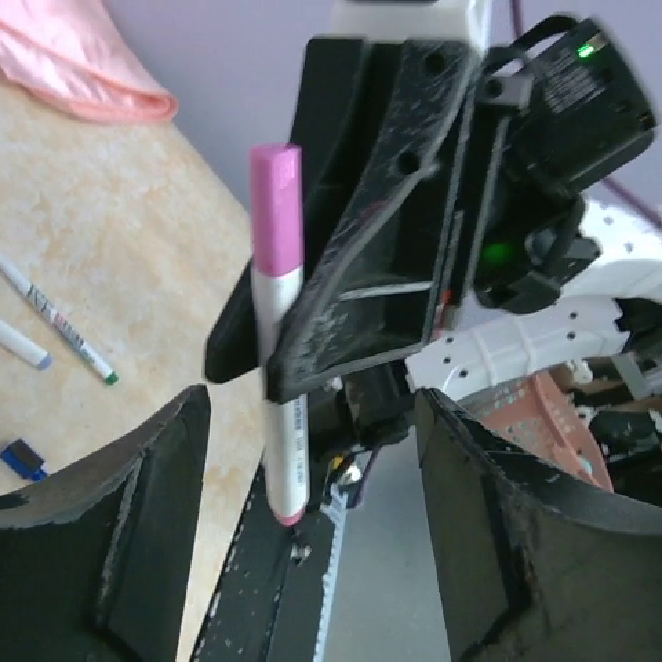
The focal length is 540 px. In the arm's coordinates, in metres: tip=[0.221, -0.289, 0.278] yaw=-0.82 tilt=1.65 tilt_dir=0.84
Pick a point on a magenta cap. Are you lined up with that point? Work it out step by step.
Magenta cap: pixel (275, 164)
Where the gripper would land if it went straight down: (287, 418)
Gap right in the image ≈ -0.049 m
Gap up in the image ≈ 0.019 m
Image right, in the arm's axes = (cos(yaw), sin(yaw)) = (cos(-0.82), sin(-0.82)) = (0.682, -0.731)
Image up, in the arm's axes = (-sin(yaw), cos(yaw)) = (0.731, 0.682)
Move = gap right * image right + gap up * image up = -0.049 * (0.682, -0.731) + 0.019 * (0.731, 0.682) = (-0.020, 0.049) m
Target = tip + move = (0.221, -0.289) + (-0.020, 0.049) = (0.201, -0.240) m
Length of the move = sqrt((-0.020)^2 + 0.049^2) = 0.053 m
Lined up (within 0.02 m)? 0.053 >= 0.02, so no
